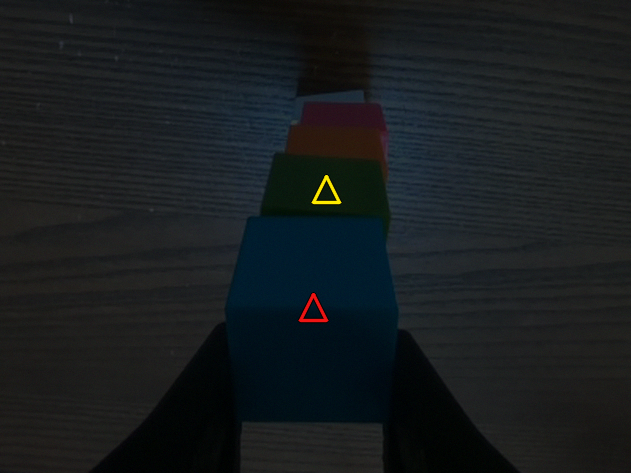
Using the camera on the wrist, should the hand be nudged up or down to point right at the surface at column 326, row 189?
up
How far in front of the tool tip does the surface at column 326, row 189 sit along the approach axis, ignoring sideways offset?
2.5 cm
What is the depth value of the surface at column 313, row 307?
7.7 cm
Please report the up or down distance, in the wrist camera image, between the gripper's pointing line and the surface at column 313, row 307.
up: 2.3 cm
